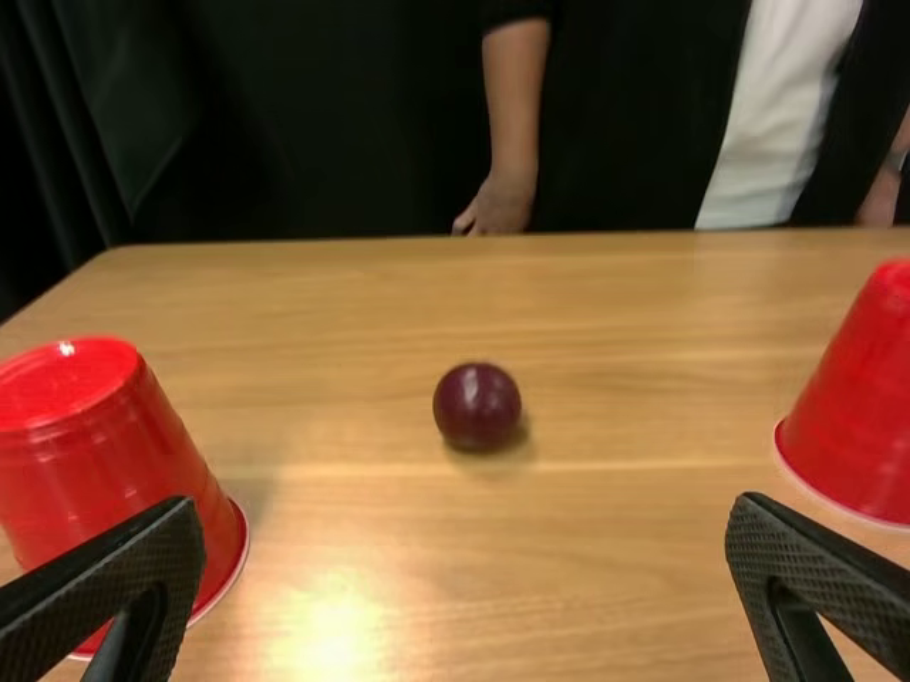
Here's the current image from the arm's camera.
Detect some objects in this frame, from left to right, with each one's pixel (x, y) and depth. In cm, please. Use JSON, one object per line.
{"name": "red plastic cup", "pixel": [91, 439], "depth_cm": 20.2}
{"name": "black curtain", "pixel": [135, 121], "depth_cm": 60.8}
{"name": "dark purple ball", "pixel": [477, 407], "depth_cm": 31.3}
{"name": "red plastic cup", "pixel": [846, 435], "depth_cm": 28.0}

